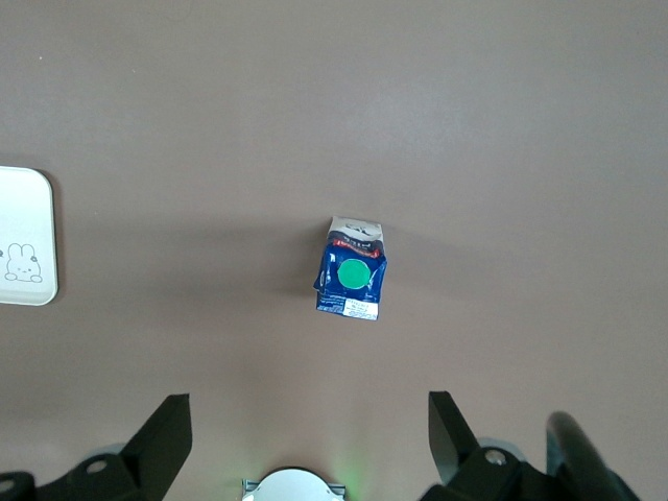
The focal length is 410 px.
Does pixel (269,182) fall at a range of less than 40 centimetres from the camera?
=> nope
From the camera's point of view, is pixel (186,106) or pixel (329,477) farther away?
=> pixel (329,477)
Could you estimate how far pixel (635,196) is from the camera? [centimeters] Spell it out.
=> sixty-one centimetres
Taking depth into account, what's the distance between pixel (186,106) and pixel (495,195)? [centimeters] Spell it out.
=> forty-eight centimetres
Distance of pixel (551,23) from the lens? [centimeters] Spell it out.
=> fifty-six centimetres
